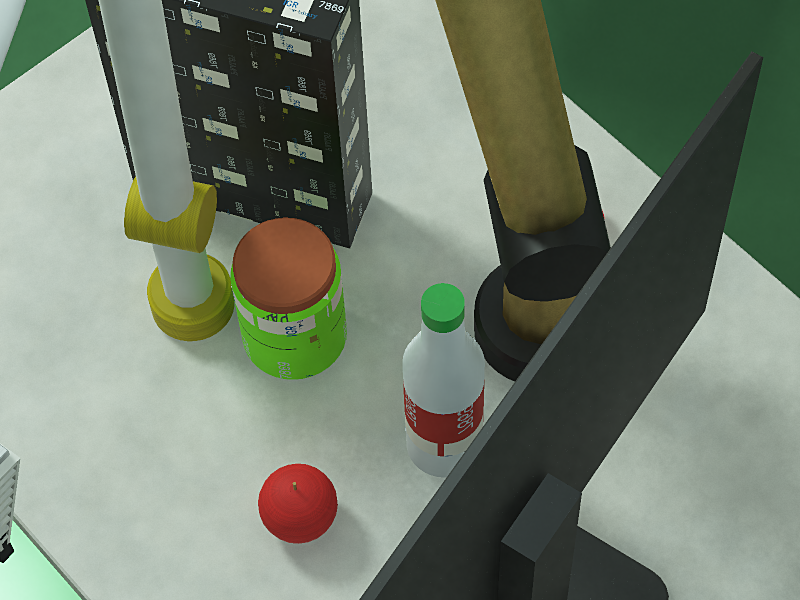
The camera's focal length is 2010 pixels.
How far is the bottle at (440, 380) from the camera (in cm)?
145.7
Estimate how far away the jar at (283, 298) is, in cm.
152.6
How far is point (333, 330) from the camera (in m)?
1.571
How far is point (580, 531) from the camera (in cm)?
153.5
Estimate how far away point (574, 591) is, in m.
1.512
